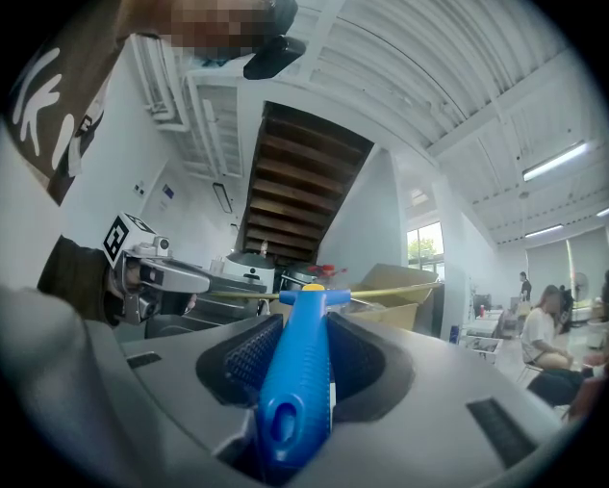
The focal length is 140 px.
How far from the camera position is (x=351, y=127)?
1.186m

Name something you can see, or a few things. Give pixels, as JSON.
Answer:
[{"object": "blue squeegee", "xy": [296, 383]}]

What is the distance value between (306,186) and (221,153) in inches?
49.93

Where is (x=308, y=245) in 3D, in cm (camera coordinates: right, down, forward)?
(6.8, 3.4, 253.7)

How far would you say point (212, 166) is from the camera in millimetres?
1823

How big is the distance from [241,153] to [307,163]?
0.900 m

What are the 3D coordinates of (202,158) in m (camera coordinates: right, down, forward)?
(-1.557, -1.303, 1.744)

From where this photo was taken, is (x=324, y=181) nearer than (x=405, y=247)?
No

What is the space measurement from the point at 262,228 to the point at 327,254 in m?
1.146

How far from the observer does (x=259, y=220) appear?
84.07 inches

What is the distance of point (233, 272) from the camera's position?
50.07 inches

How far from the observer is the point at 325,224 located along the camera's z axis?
2.225 meters

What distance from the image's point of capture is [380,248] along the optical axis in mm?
1289

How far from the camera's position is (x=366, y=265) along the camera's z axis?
1.426 metres

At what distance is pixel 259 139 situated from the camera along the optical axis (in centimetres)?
132.6

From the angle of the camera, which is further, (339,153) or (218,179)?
(218,179)

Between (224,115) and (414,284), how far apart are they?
2552 mm

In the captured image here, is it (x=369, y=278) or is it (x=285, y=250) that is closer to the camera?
(x=369, y=278)
